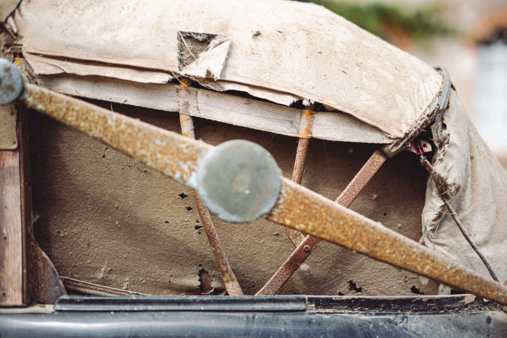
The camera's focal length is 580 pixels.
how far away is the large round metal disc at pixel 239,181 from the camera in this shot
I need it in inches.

roughly 15 inches

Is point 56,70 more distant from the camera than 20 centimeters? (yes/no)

yes

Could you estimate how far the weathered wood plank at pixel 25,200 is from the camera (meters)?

roughly 0.47 meters

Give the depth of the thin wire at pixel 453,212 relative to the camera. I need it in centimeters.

roughly 51 centimeters

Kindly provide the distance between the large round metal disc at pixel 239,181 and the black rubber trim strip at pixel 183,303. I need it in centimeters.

roughly 13 centimeters

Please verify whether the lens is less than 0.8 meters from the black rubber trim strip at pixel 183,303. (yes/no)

yes

